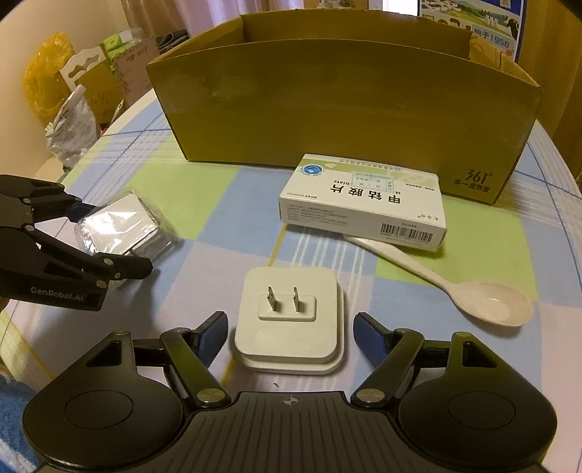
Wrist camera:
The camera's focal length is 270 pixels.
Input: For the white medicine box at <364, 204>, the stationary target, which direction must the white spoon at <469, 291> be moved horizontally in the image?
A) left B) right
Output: A
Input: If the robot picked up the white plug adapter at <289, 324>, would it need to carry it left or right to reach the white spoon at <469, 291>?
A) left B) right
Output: B
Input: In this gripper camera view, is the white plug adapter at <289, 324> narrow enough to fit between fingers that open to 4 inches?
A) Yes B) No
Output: A
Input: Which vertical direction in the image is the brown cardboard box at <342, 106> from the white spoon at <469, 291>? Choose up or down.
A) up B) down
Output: A
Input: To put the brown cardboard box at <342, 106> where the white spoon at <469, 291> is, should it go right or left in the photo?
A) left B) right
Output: B
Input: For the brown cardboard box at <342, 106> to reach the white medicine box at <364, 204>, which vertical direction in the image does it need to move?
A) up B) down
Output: B
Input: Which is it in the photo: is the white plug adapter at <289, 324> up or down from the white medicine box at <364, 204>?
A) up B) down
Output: B
